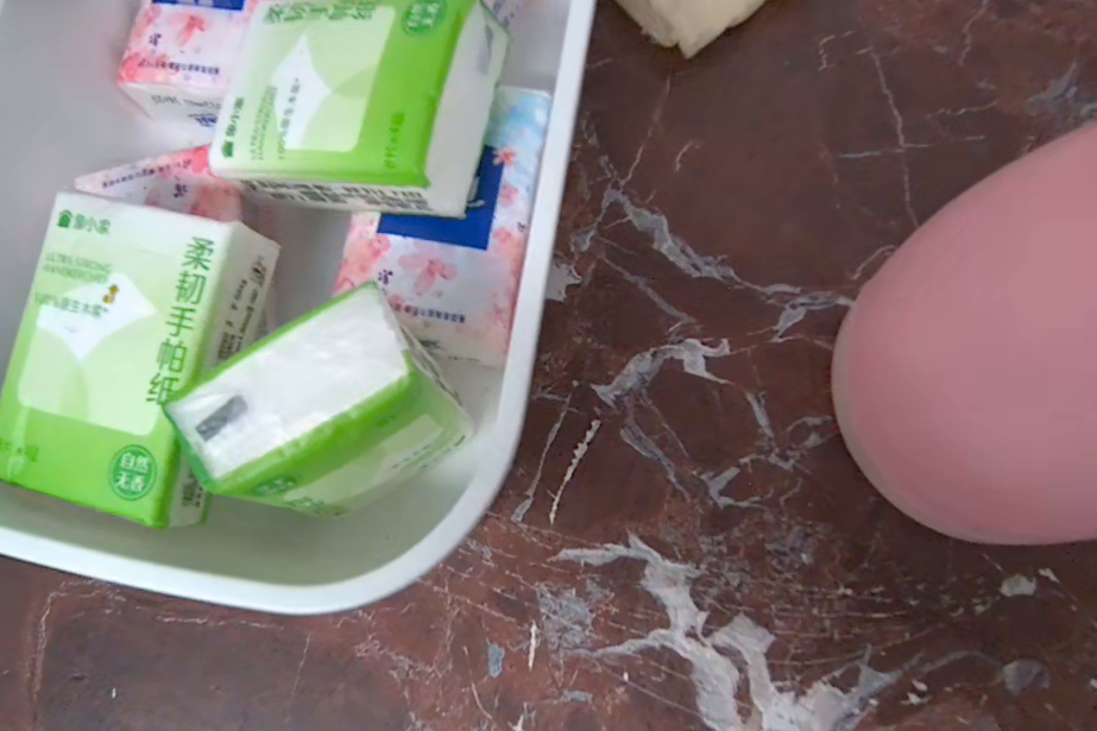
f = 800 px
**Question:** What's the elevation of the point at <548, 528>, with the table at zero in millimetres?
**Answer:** 0

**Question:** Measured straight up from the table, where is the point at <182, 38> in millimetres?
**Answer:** 33

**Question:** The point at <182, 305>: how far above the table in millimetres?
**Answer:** 61

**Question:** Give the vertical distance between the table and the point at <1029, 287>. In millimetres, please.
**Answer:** 93

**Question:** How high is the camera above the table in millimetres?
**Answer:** 242

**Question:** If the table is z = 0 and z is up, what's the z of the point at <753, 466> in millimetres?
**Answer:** 0

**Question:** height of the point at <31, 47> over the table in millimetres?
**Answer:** 58

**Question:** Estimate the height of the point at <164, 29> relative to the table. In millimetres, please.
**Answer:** 33

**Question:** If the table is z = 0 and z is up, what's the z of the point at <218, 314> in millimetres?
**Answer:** 59

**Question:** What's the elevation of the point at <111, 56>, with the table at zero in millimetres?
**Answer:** 35

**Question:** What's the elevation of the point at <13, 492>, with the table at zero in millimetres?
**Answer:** 56

